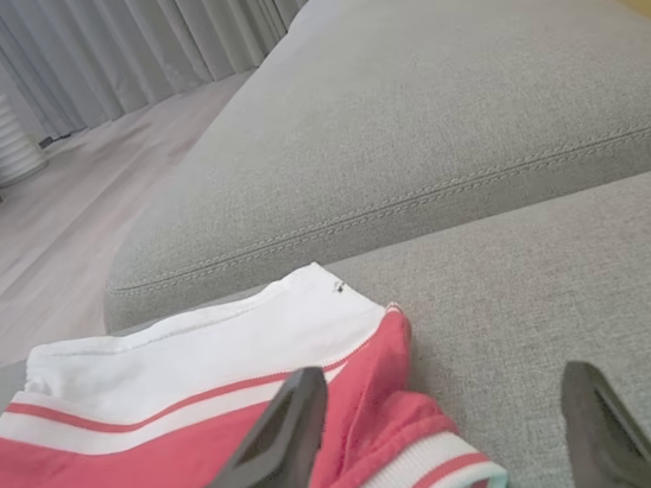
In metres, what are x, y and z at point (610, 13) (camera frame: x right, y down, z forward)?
(0.279, -0.228, 0.574)

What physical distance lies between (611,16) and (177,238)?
45.3 cm

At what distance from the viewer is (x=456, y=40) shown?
60.9 centimetres

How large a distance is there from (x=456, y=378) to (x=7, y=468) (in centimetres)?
15.1

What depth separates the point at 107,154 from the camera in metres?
2.991

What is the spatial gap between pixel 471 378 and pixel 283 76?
0.687 meters

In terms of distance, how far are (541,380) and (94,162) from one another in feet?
9.961

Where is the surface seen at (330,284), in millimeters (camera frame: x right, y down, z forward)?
(3, 17, 250)

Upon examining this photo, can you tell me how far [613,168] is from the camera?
388mm

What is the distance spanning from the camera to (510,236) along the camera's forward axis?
9.76 inches

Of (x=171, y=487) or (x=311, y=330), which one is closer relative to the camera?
(x=171, y=487)

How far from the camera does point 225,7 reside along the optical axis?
11.574 feet

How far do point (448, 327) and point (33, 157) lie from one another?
344.3 centimetres

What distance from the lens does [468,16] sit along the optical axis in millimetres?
697

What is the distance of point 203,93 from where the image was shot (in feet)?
11.406

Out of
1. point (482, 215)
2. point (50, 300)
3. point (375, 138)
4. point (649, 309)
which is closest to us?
point (649, 309)

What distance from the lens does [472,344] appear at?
18.1 centimetres

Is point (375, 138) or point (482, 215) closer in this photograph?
point (482, 215)

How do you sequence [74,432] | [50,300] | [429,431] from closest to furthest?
1. [429,431]
2. [74,432]
3. [50,300]

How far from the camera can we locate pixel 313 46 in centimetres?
89.9

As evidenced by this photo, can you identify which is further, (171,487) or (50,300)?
(50,300)

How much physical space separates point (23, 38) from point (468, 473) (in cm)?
417.1

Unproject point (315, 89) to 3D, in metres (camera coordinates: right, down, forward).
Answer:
(-0.007, -0.157, 0.651)
